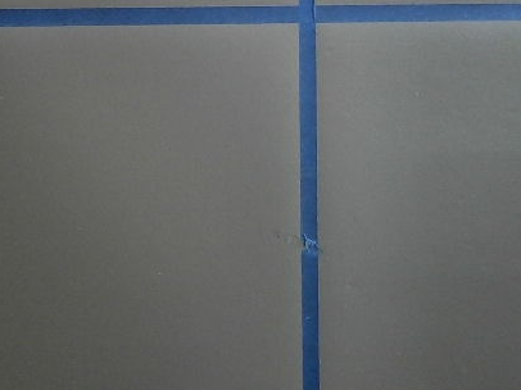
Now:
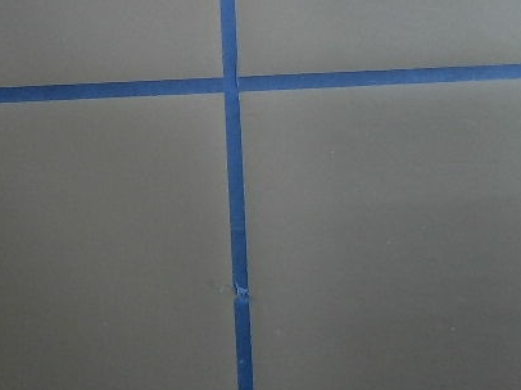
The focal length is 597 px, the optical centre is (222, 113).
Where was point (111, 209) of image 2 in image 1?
[169, 149]
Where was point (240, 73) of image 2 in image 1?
[318, 2]
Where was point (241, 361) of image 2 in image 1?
[307, 317]
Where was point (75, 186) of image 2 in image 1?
[130, 122]
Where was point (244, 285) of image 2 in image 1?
[313, 236]
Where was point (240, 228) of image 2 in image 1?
[311, 175]
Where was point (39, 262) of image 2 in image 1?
[89, 204]
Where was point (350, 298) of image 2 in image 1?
[428, 254]
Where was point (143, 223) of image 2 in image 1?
[204, 166]
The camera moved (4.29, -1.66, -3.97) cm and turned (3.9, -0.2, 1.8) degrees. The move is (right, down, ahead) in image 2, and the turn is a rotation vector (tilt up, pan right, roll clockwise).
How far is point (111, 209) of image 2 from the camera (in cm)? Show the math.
In image 1: (169, 149)
Lens distortion: small
Without the rotation = (169, 149) rotated by (-3.9, 0.2, -1.8) degrees = (173, 192)
Parallax in x = 173 − 111 = 62 px
Pixels from centre = 173 − 222 = -49 px
Depth = (focal length × move right − pixels from centre × move ahead) ÷ parallax = (597 × 4.29 − (-49) × (-3.97)) ÷ 62 = (2561.13 − 194.53) ÷ 62 = 2366.6 ÷ 62 = 38.2 cm
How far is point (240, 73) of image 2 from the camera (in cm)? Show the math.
In image 1: (318, 2)
Lens distortion: small
Without the rotation = (318, 2) rotated by (-3.9, 0.2, -1.8) degrees = (316, 41)
Parallax in x = 316 − 240 = 76 px
Pixels from centre = 316 − 222 = 94 px
Depth = (focal length × move right − pixels from centre × move ahead) ÷ parallax = (597 × 4.29 − 94 × (-3.97)) ÷ 76 = (2561.13 − (-373.18)) ÷ 76 = 2934.31 ÷ 76 = 38.6 cm
